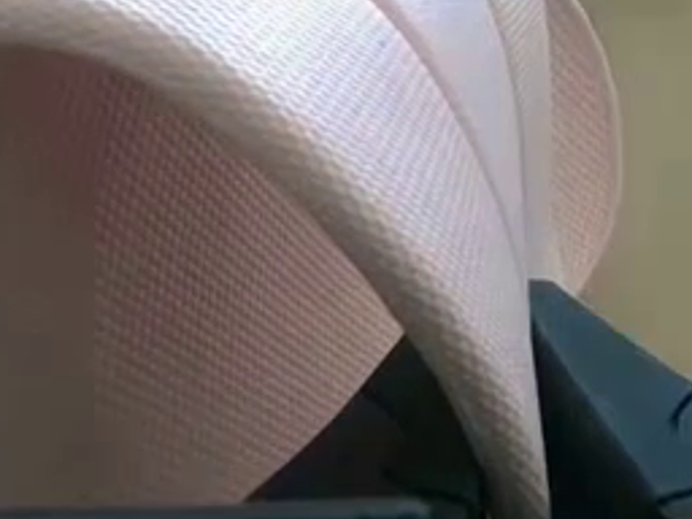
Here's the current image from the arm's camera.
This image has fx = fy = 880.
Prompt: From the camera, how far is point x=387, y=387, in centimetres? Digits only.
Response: 7.9

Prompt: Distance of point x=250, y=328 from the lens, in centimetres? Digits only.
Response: 14.7

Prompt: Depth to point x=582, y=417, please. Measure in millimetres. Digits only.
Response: 74

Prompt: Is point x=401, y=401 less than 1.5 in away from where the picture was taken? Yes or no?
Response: No.

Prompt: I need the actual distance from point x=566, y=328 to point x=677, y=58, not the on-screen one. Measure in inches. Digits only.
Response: 17.9

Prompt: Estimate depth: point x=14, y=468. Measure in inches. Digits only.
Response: 5.5

